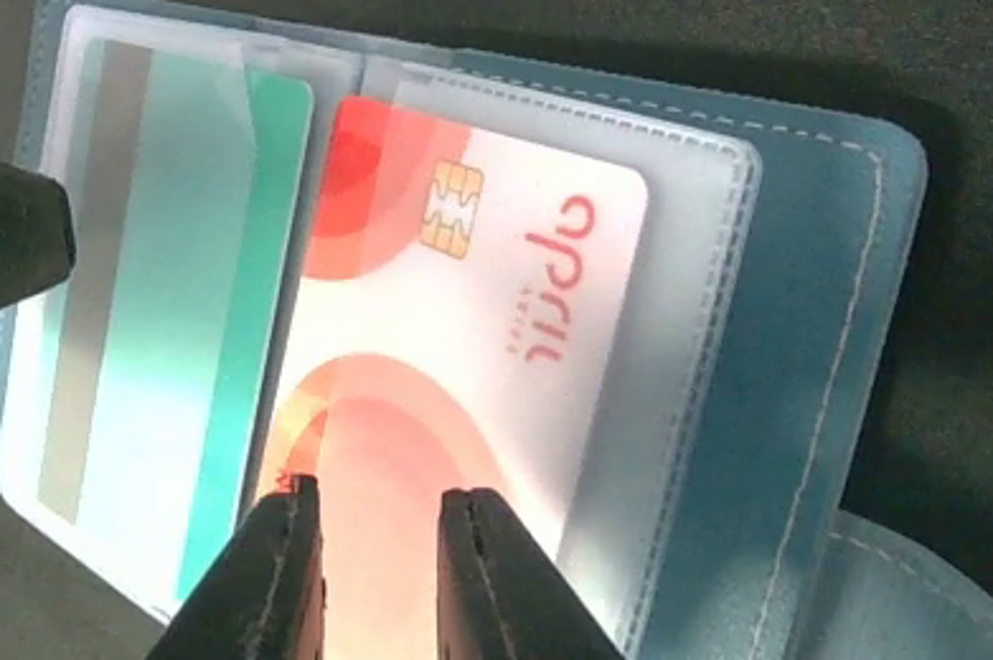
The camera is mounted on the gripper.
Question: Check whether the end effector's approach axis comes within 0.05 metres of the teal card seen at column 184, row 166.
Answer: yes

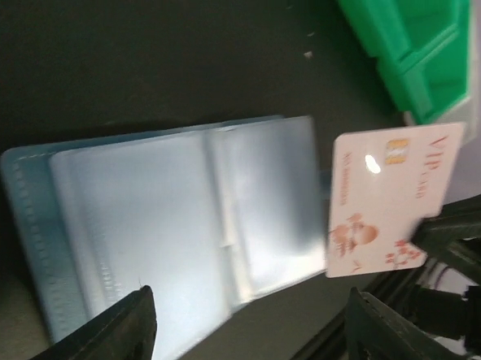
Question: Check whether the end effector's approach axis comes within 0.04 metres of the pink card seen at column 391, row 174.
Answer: no

